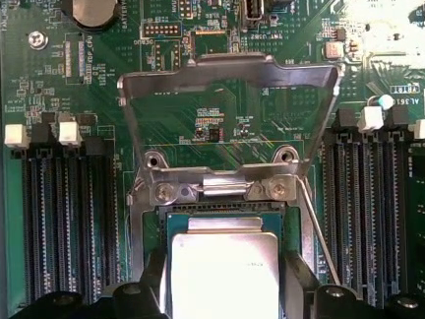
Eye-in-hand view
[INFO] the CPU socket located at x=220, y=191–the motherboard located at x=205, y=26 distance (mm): 69
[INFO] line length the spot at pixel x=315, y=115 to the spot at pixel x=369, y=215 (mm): 47
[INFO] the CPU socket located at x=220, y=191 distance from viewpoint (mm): 158
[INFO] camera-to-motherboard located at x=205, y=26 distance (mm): 161
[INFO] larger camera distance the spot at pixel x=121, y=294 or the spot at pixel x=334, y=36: spot at pixel x=334, y=36
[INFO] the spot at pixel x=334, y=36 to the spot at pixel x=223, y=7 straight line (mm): 49
